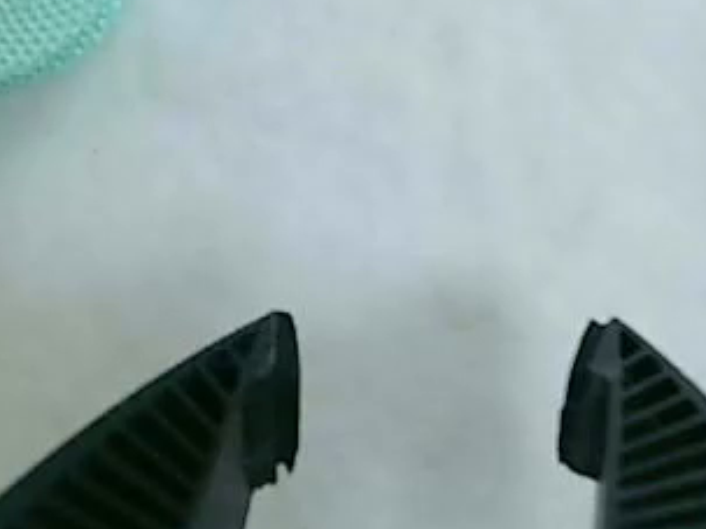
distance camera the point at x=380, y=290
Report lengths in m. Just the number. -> 0.178
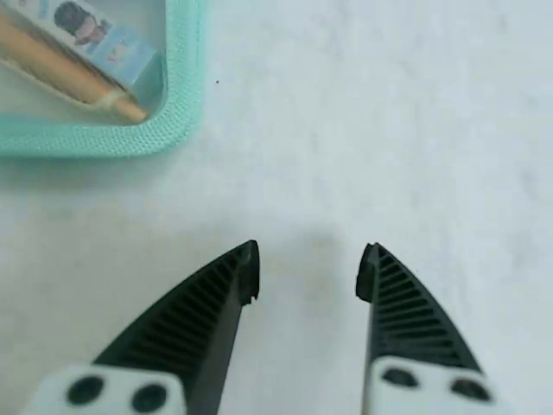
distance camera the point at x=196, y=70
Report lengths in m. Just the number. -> 0.162
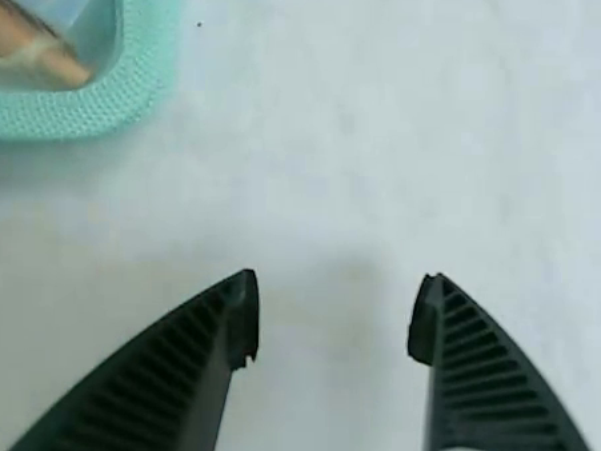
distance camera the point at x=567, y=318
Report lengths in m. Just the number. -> 0.181
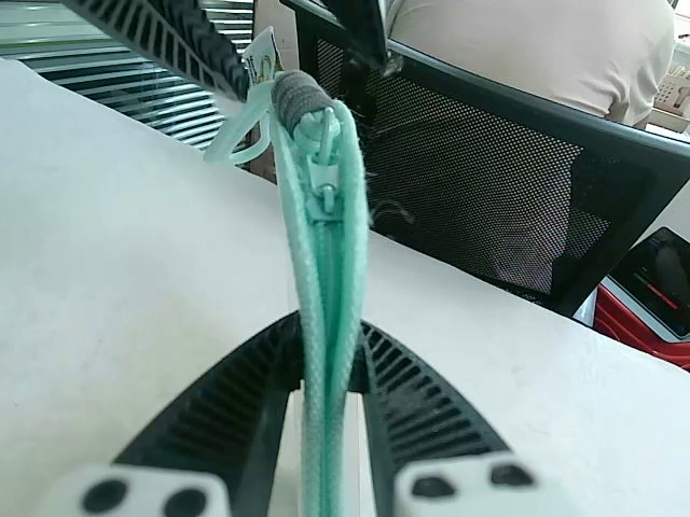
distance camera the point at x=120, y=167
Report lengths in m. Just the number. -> 0.475
